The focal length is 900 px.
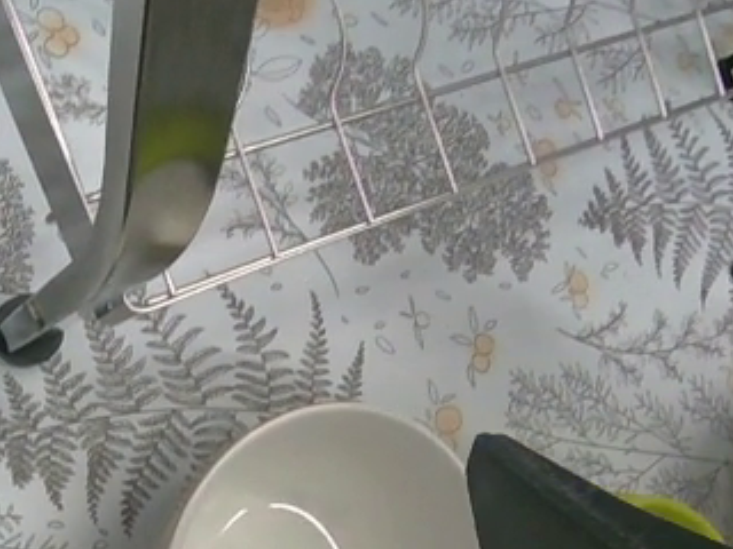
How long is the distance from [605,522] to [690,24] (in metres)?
0.429

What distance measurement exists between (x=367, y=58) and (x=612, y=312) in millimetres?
159

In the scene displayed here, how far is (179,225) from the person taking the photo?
0.552ft

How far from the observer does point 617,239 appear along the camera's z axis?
43.3 centimetres

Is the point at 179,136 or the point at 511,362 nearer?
the point at 179,136

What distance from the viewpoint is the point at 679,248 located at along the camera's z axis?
454 millimetres

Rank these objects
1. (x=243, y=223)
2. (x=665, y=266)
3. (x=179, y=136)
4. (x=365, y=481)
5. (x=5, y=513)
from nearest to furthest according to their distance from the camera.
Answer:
(x=179, y=136)
(x=5, y=513)
(x=365, y=481)
(x=243, y=223)
(x=665, y=266)

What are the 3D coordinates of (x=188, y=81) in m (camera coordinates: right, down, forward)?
(-0.028, -0.030, 0.141)

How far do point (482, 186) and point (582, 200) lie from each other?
5.7cm

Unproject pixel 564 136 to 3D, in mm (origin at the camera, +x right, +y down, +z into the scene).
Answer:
(87, -61, 427)

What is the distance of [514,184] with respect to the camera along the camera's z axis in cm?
40.7

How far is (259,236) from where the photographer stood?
33.7 cm

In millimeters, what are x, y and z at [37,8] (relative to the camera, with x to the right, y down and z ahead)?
(-115, -93, 308)

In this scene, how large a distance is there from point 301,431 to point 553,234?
0.578 ft

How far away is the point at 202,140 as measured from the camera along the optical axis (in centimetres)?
15.3

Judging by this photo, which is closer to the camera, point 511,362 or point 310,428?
point 310,428

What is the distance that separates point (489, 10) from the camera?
1.364 feet

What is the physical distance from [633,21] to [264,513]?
0.300 meters

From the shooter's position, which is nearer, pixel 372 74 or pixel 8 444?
pixel 8 444

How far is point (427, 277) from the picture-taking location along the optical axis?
0.374 meters

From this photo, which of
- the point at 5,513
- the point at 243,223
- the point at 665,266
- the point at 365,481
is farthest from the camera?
the point at 665,266

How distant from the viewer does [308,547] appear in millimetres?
325

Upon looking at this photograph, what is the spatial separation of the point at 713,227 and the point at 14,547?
36.0 centimetres
